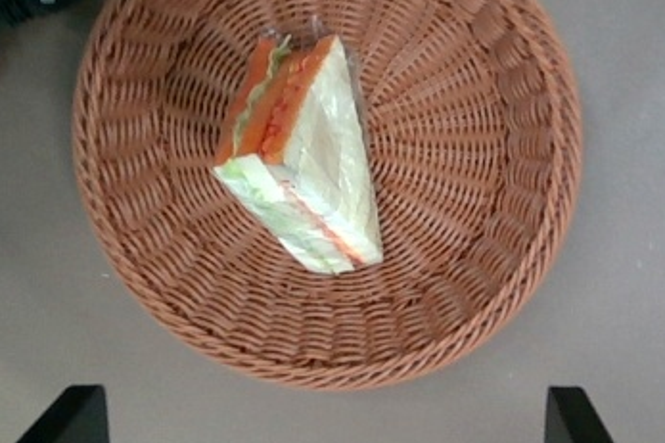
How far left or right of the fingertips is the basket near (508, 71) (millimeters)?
right 84

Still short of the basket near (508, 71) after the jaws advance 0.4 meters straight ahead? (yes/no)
No

